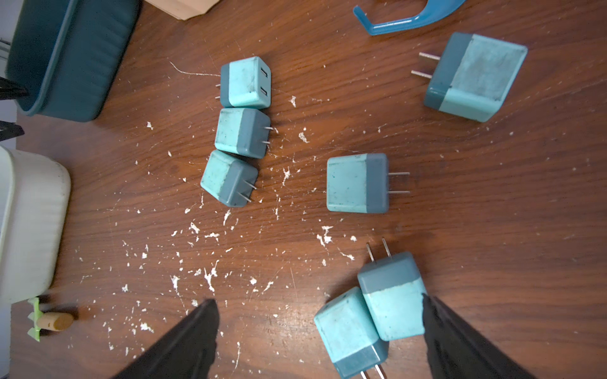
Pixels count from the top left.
Please estimate how far the teal plug seen at x=473, y=76 lies ahead of the gripper tips along its pointing axis. Tell me briefly.
It's 9 cm.

pointing at the teal plug seen at x=473, y=76: required horizontal and vertical move
Tell me briefly.
10 cm to the right and 9 cm up, then it's aligned.

